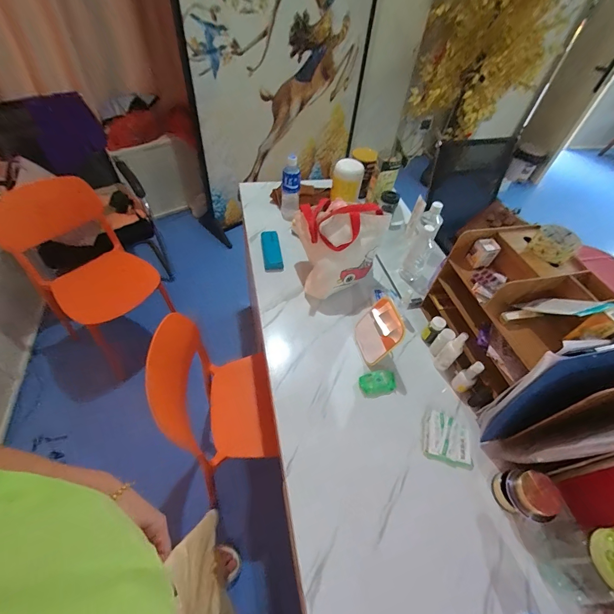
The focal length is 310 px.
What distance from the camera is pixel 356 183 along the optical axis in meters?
1.140

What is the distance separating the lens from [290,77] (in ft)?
6.383

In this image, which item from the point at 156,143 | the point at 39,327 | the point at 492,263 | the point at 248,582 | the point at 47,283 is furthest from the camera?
the point at 156,143

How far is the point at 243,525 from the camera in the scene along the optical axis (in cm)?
122.4

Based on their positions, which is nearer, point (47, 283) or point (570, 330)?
point (570, 330)

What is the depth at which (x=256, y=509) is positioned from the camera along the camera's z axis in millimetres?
1249

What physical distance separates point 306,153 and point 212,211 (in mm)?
852

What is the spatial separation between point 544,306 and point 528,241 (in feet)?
0.626

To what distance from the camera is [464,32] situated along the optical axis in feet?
6.858

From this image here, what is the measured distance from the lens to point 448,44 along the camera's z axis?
6.924 feet

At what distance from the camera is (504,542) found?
58.6 cm

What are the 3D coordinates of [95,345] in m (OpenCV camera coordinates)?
(-1.069, 0.196, 1.593)

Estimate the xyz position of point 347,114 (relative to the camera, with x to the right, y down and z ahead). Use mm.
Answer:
(318, -1505, 2456)

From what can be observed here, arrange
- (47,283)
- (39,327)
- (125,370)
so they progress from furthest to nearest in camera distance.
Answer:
1. (125,370)
2. (39,327)
3. (47,283)

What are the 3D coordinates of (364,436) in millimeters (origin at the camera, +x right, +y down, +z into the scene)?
(123, 279, 680)

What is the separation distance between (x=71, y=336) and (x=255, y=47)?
1.780m

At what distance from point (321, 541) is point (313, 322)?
1.598 feet

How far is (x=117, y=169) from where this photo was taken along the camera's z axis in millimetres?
1617

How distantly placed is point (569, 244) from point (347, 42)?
212.0 cm

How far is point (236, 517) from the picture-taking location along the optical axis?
4.050ft

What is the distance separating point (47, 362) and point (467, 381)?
5.897ft

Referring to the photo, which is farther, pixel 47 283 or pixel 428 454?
pixel 47 283

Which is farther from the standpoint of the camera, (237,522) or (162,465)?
(162,465)
